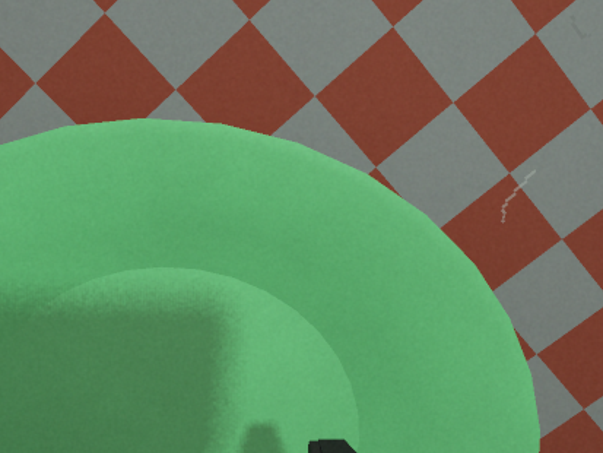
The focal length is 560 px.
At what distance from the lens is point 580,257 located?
15.7 cm

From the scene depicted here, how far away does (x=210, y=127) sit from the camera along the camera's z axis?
11.2 centimetres

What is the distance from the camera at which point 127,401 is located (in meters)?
0.150

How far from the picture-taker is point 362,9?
12.9 cm

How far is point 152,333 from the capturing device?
14.4cm

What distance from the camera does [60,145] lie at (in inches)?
4.30

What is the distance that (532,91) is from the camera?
141mm
